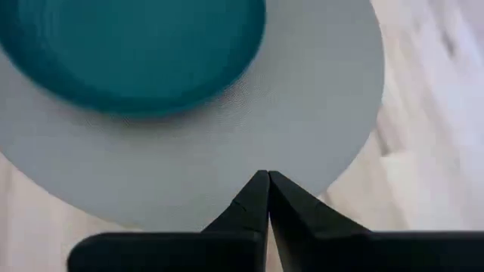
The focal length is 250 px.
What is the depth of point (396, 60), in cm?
26.3
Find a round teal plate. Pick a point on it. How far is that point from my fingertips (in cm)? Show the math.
Where the fingertips would meet: at (267, 179), depth ≈ 10.9 cm
Round teal plate: at (138, 57), depth ≈ 19.7 cm
Ahead = object depth - fingertip depth = 19.7 - 10.9 = 8.8 cm
Right of the fingertips ≈ -9.6 cm
Down from the fingertips ≈ -8.3 cm
Total distance = √(ahead² + right² + down²) = √(8.8² + (-9.6)² + (-8.3)²) = 15.4 cm
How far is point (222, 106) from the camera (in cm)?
20.9
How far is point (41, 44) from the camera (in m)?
0.181
